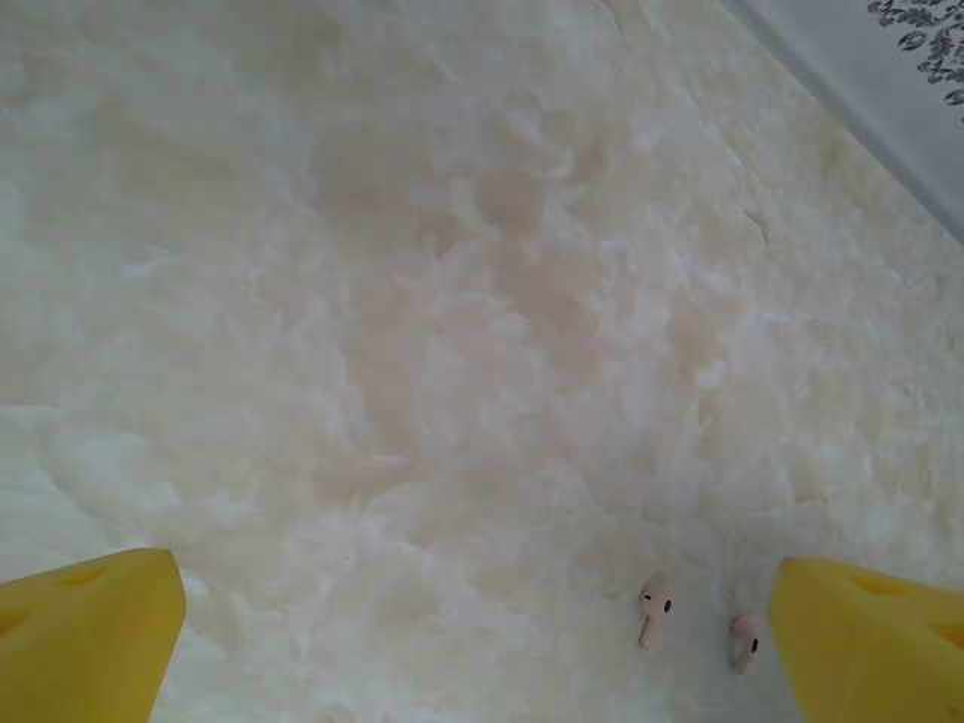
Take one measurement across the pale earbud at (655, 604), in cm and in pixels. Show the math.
True size ≈ 3.2 cm
Opposite edges: (655, 573), (655, 637)
Size in the image = 637 - 573 = 64 px
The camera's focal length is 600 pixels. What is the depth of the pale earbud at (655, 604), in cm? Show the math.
Depth = focal length × true size / size in the image = 600 × 3.2 / 64 = 30.0 cm
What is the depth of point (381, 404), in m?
0.253
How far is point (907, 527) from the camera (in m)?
0.416
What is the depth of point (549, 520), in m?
0.286
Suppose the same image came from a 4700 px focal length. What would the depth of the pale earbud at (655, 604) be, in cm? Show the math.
Depth = focal length × true size / size in the image = 4700 × 3.2 / 64 = 235.0 cm
